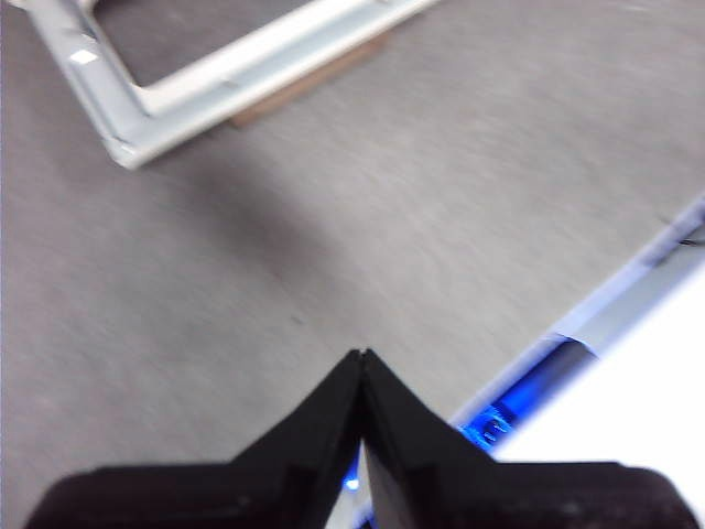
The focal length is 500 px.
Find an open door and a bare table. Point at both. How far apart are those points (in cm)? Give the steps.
Open door: pixel (165, 94), depth ≈ 32.0 cm
Bare table: pixel (331, 243), depth ≈ 34.5 cm
Offset across the image ≈ 14.0 cm
Depth offset = 34.5 − 32.0 = 2.5 cm
Distance = √(offset across the image² + depth offset²) = √(14.0² + 2.5²) = 14.2 cm
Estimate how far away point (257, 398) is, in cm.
31.7
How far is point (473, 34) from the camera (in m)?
0.392
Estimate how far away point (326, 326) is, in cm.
32.9
